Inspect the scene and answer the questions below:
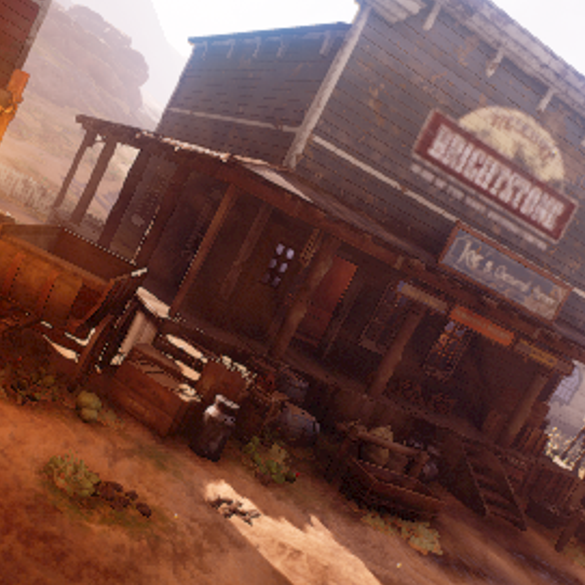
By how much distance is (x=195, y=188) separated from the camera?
1653 centimetres

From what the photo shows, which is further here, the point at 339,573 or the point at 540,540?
the point at 540,540

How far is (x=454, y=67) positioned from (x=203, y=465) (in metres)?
10.1

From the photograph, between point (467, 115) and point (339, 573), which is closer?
point (339, 573)

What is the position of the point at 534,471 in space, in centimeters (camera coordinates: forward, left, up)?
(1688, -523, -401)

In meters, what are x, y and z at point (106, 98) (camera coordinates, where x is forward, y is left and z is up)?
(56.04, 15.80, 16.43)

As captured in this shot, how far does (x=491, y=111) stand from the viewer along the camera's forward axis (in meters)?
15.7

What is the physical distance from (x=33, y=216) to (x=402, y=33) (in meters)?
14.6

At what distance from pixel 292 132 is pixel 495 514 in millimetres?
8232

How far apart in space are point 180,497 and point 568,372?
11.3 m

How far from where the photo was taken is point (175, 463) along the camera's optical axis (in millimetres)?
8249

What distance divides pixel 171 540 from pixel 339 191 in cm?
936

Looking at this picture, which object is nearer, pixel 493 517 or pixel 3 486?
pixel 3 486

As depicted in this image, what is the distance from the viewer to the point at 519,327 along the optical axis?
14966 mm

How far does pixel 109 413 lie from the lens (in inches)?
333

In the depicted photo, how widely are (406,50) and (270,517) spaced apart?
9802mm

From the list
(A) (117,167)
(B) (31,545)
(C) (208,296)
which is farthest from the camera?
(A) (117,167)

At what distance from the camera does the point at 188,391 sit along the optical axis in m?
9.33

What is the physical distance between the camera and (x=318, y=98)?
1354 cm

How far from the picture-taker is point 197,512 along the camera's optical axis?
7.27 m

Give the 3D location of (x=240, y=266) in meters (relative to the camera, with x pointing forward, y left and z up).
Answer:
(13.73, 1.11, 0.53)

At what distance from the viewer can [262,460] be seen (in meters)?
10.1

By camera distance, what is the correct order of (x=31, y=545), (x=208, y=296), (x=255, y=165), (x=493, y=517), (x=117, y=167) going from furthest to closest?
(x=117, y=167), (x=493, y=517), (x=208, y=296), (x=255, y=165), (x=31, y=545)
